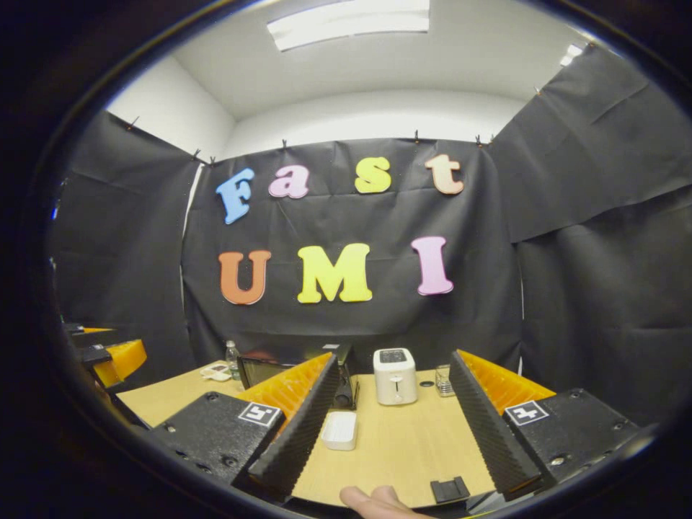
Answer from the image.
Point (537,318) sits 28.5 in from the camera.
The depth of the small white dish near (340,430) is 16.1 in.
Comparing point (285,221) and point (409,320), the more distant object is point (285,221).
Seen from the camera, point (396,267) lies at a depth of 41.3 in.
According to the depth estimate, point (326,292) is 42.8 in from the camera.
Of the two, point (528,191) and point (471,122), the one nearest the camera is point (528,191).
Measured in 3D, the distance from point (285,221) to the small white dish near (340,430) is 42.5 in.
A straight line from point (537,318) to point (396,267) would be 28.3 in long.
